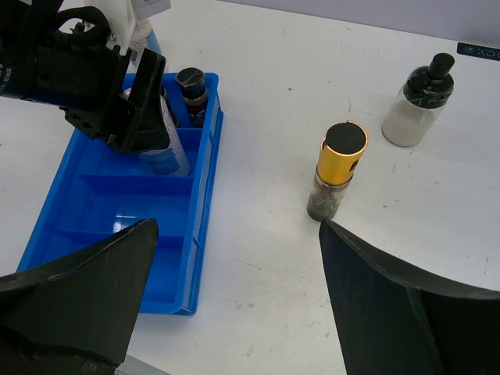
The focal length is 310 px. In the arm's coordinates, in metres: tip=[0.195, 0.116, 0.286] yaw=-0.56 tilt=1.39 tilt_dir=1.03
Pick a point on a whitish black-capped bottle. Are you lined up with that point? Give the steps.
Whitish black-capped bottle: at (414, 98)
Spot straight below the gripper: (262, 308)
Error right in the picture ≈ 0.212 m
Error up in the picture ≈ 0.255 m
Picture right, in the arm's axes = (cos(yaw), sin(yaw)) = (cos(-0.56), sin(-0.56)) = (0.847, -0.531)
Picture up, in the arm's axes = (-sin(yaw), cos(yaw)) = (0.531, 0.847)
Move = error right · picture right + error up · picture up = 0.212 · (0.847, -0.531) + 0.255 · (0.531, 0.847) = (0.315, 0.103) m
New position = tip + move = (0.195, 0.116) + (0.315, 0.103) = (0.510, 0.219) m
Length of the move = √(0.315² + 0.103²) = 0.331 m
Lined up (within 0.02 m)? 0.331 ≥ 0.02, so no
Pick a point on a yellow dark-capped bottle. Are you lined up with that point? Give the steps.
Yellow dark-capped bottle: at (340, 168)
Spot straight below the gripper: (262, 308)
Error right in the picture ≈ 0.086 m
Error up in the picture ≈ 0.114 m
Picture right, in the arm's axes = (cos(yaw), sin(yaw)) = (cos(-0.56), sin(-0.56)) = (0.847, -0.531)
Picture up, in the arm's axes = (-sin(yaw), cos(yaw)) = (0.531, 0.847)
Move = error right · picture right + error up · picture up = 0.086 · (0.847, -0.531) + 0.114 · (0.531, 0.847) = (0.133, 0.051) m
New position = tip + move = (0.195, 0.116) + (0.133, 0.051) = (0.328, 0.167) m
Length of the move = √(0.133² + 0.051²) = 0.142 m
Lined up (within 0.02 m)? 0.142 ≥ 0.02, so no
